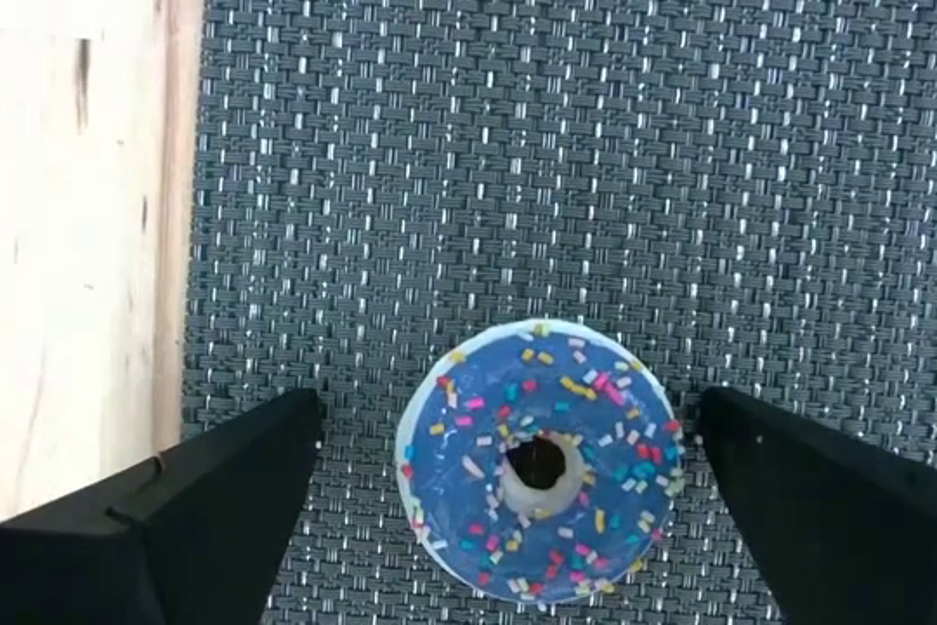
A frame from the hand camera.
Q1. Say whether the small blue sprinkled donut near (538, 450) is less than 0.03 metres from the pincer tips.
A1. yes

